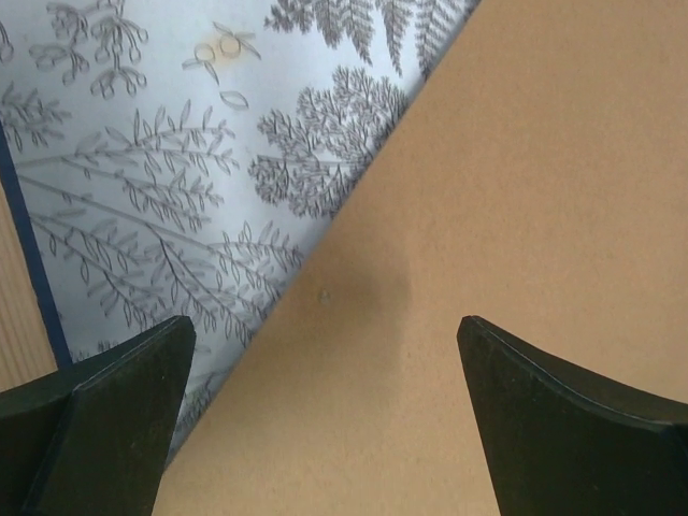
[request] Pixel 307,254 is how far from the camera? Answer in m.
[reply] Approximately 0.165 metres.
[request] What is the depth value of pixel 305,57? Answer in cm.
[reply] Approximately 16.1 centimetres.
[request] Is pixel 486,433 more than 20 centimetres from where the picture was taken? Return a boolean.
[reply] False
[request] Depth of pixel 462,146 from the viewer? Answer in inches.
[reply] Approximately 7.3 inches.
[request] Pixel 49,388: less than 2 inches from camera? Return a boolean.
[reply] False
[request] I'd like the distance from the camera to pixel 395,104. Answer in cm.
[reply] Approximately 17.5 centimetres.
